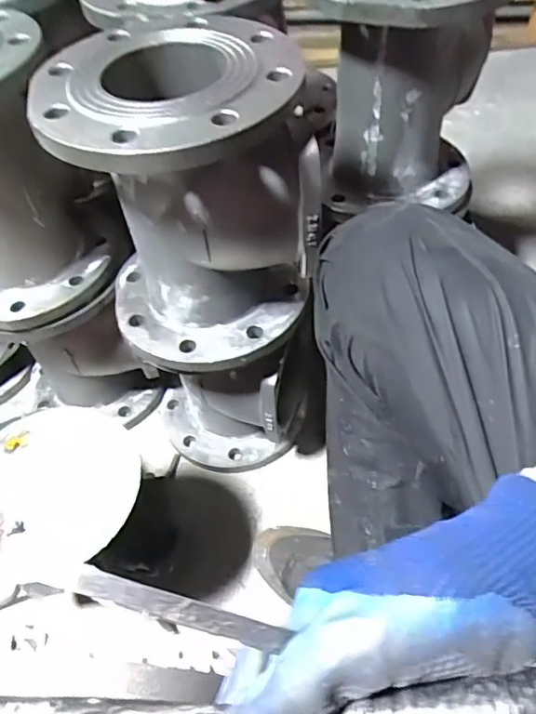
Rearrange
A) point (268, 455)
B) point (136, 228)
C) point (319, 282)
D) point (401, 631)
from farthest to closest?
point (268, 455), point (136, 228), point (319, 282), point (401, 631)

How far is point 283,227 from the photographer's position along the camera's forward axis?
465 millimetres

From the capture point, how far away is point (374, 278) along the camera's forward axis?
1.301ft

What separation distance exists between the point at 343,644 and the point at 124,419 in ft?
2.155

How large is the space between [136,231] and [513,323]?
0.329 metres

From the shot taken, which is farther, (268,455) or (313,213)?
(268,455)

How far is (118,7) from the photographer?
0.502 m

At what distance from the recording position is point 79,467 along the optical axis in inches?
20.41

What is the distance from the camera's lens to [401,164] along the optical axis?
65.7cm

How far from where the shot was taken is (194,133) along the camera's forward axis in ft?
1.226

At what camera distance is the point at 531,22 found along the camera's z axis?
1457 millimetres

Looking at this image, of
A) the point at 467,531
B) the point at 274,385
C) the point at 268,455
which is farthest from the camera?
the point at 268,455

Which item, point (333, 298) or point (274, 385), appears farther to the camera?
point (274, 385)

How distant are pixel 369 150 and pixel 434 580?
55.9 centimetres

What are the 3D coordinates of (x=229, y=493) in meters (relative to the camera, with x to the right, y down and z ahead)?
(-0.052, 0.185, 0.746)

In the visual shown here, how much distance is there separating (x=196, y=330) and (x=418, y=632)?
0.407 meters

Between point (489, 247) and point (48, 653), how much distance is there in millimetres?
472

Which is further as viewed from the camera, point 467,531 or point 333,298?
point 333,298

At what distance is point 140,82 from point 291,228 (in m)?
0.185

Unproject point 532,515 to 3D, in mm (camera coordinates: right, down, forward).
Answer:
(101, 60, 210)

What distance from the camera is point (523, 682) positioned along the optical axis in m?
0.196

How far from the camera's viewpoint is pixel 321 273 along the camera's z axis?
0.433 metres

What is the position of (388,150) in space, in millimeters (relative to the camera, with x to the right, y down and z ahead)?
(140, -241, 641)
